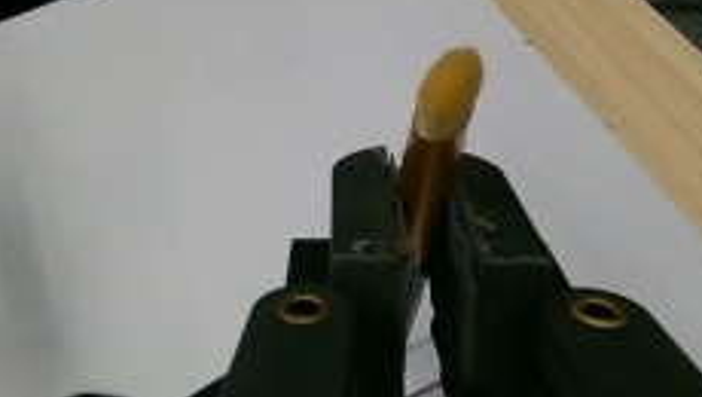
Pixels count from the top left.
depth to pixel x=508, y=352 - 7.9 cm.
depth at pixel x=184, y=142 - 39.2 cm.
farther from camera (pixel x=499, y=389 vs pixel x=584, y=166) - Pixel x=584, y=166.
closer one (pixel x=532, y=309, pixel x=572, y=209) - Pixel x=532, y=309.
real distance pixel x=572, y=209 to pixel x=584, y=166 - 2.8 cm.
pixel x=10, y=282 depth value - 35.7 cm.
